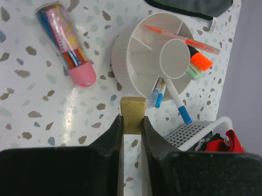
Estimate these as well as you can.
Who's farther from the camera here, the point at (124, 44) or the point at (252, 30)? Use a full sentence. Comparing the point at (252, 30) and the point at (124, 44), the more distant object is the point at (252, 30).
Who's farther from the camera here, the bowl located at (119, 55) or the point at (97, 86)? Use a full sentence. Comparing the point at (97, 86) and the bowl located at (119, 55), the more distant object is the point at (97, 86).
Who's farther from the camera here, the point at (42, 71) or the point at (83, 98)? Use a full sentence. Comparing the point at (83, 98) and the point at (42, 71), the more distant object is the point at (83, 98).
